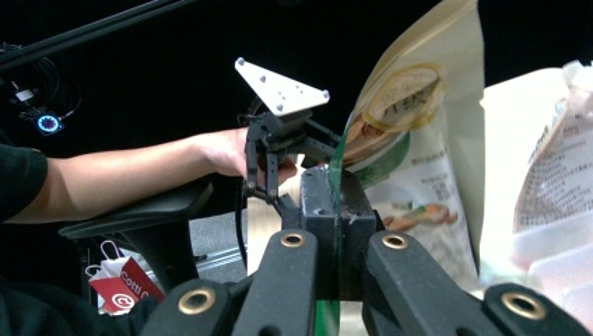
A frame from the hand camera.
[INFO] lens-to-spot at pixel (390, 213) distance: 0.167 m.
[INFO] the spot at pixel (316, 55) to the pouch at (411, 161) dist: 1.007 m.
